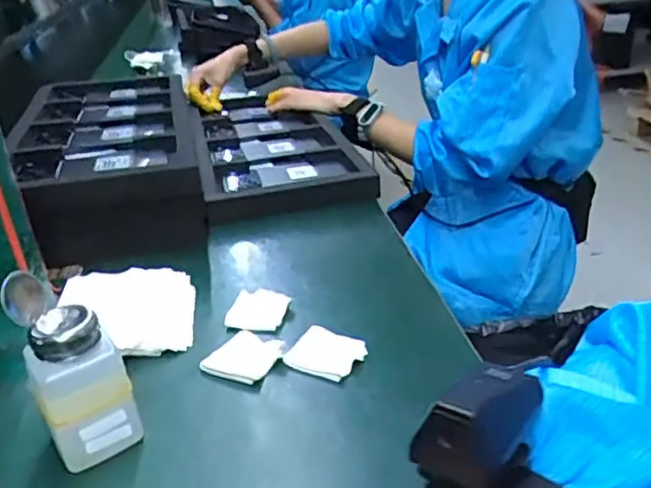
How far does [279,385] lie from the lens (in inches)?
18.64

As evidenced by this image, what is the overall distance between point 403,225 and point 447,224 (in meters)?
0.17

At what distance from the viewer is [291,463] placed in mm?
409

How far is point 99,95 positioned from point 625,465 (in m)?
0.89

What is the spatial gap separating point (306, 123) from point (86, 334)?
0.63 m

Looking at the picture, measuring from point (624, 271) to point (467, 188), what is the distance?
1209mm

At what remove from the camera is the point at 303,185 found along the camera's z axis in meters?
0.76

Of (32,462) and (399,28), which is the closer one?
(32,462)

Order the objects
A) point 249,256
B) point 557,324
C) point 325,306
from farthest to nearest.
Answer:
point 557,324 > point 249,256 > point 325,306

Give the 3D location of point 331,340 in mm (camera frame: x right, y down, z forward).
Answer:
(5, 81, 509)

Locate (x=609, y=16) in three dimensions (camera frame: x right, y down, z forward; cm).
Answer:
(101.9, -82.1, 214.5)

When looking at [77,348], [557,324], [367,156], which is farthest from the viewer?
[367,156]

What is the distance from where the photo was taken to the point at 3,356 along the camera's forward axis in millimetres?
496

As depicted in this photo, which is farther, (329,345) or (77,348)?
(329,345)

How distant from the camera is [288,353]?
496 millimetres

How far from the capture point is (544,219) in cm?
91.4

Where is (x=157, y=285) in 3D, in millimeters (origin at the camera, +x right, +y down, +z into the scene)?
(-160, 40, 592)

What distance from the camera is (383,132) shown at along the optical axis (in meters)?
0.95

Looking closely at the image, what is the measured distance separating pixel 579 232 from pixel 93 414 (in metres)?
0.86

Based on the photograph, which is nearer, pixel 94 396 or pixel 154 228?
pixel 94 396

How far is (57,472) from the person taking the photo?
16.16 inches

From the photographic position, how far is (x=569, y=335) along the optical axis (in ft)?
2.47

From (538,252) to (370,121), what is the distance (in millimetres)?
324
